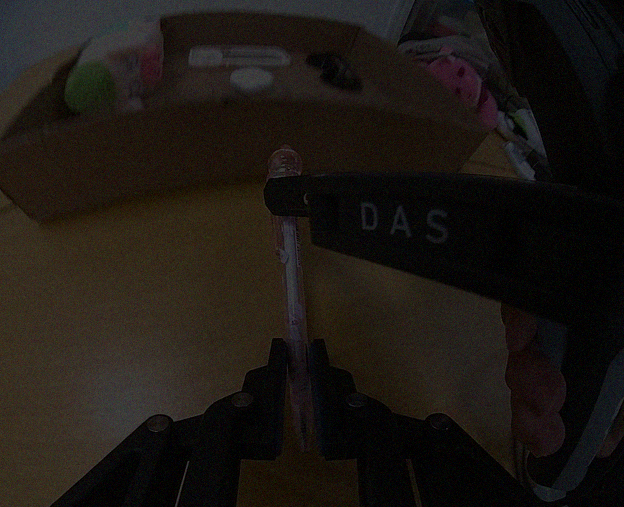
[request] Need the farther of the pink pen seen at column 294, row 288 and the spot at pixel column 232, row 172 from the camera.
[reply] spot at pixel column 232, row 172
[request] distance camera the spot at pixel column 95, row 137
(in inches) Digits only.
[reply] 4.3
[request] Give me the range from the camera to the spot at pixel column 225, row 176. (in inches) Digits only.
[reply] 7.6
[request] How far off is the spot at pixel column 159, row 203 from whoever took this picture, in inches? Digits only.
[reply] 6.7
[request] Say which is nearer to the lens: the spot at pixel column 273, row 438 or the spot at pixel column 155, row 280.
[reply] spot at pixel column 273, row 438
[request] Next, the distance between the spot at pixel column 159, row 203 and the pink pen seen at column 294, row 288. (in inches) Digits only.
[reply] 4.8
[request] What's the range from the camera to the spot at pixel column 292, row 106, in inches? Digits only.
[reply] 5.9
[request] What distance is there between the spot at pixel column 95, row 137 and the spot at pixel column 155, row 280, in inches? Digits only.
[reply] 3.8
